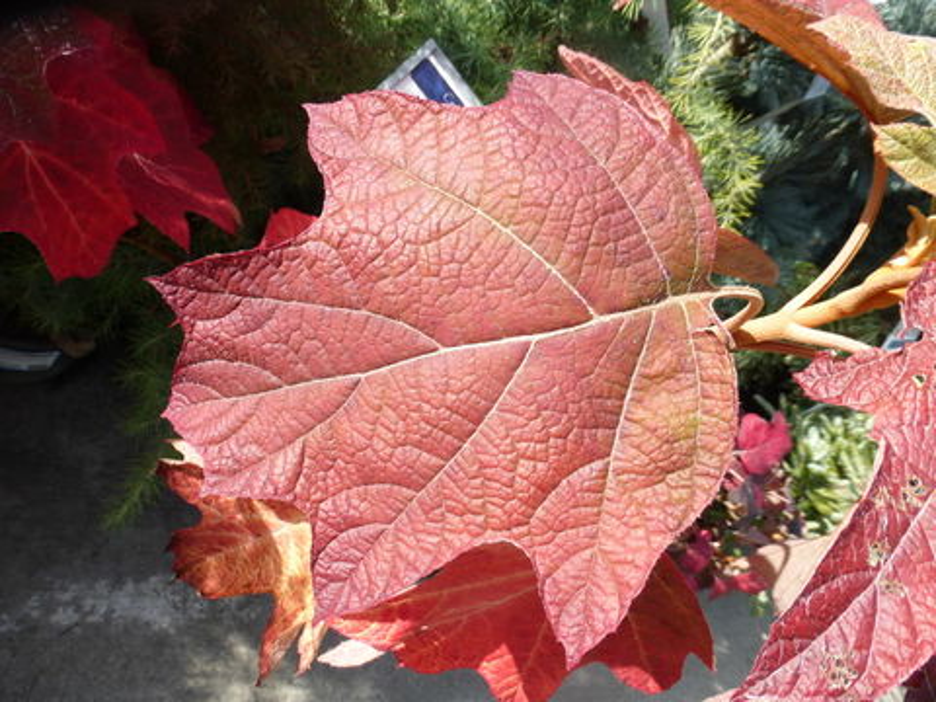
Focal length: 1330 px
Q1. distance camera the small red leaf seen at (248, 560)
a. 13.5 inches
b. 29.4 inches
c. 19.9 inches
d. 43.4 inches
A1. c

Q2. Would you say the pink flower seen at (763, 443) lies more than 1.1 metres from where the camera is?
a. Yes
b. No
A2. b

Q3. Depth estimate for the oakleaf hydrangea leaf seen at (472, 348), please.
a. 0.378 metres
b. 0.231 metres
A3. a

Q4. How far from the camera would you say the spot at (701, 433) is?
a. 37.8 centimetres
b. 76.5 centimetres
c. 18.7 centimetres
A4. a

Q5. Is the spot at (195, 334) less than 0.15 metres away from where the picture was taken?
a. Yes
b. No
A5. b

